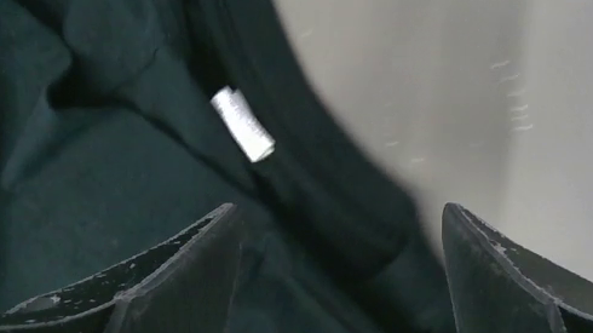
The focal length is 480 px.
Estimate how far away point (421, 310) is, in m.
0.198
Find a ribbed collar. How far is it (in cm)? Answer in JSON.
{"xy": [305, 179], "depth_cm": 19.7}
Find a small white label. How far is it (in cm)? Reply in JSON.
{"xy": [242, 121], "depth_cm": 19.6}
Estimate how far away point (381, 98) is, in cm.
18.8
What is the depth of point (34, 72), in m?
0.203
